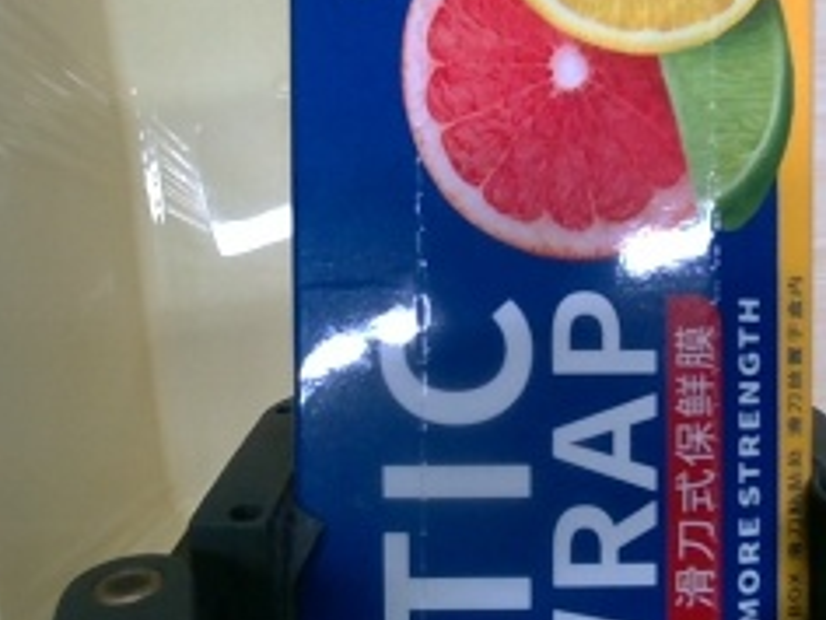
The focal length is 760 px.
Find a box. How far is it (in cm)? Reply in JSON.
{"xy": [554, 155], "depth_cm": 7.8}
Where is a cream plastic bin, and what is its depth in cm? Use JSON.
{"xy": [89, 145], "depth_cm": 28.2}
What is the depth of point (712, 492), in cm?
7.9
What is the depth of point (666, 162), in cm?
7.8
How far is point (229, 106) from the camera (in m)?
0.323
